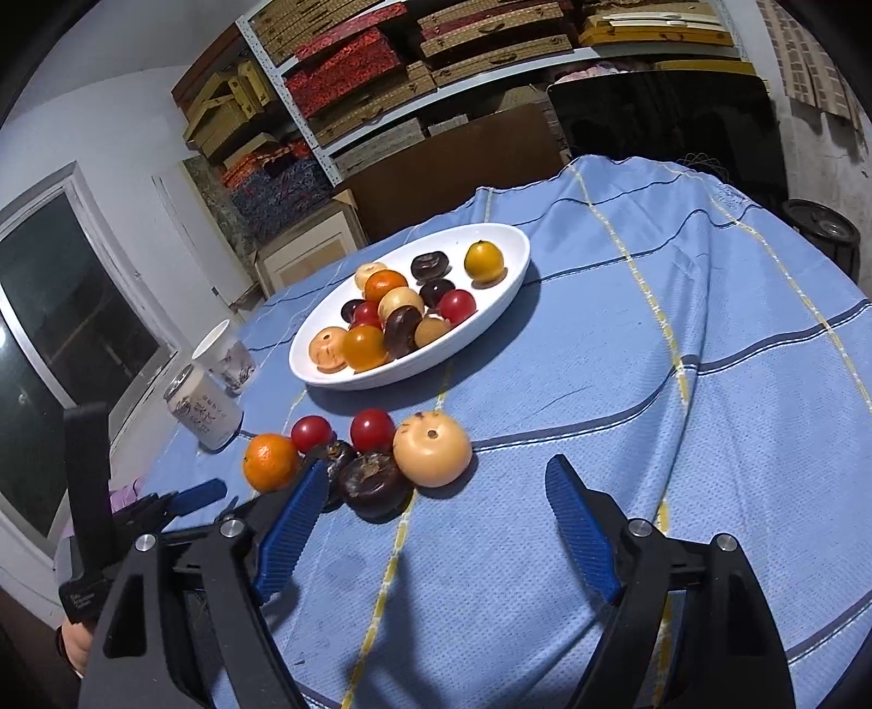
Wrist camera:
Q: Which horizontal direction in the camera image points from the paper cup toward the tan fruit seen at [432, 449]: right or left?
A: right
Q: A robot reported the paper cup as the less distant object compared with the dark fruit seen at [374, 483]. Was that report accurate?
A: no
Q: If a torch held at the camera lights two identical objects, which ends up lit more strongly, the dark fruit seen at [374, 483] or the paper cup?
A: the dark fruit
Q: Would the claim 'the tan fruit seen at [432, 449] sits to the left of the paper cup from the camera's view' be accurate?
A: no
